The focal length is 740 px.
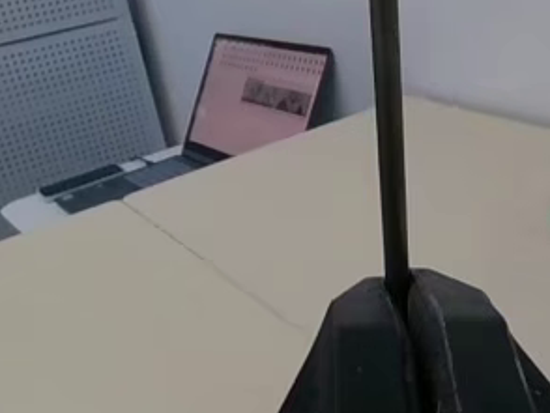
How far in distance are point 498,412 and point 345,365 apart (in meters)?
0.01

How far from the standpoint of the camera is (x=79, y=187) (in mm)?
1308

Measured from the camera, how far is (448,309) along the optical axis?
78 millimetres

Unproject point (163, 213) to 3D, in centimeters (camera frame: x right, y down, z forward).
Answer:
(-10.7, 0.9, 73.8)

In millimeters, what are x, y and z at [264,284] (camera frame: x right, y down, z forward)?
(-6, 61, 564)

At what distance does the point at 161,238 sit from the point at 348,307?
0.61 metres

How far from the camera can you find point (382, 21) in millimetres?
84

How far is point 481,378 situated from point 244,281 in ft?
1.68

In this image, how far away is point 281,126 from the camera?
1131 millimetres

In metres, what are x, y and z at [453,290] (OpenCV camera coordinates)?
(0.021, 0.010, 0.084)

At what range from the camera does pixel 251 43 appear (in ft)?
4.05

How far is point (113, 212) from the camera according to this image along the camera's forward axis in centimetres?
76.6

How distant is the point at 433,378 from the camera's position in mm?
72

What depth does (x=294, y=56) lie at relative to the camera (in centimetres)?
112.6

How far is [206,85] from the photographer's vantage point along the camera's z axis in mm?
1340
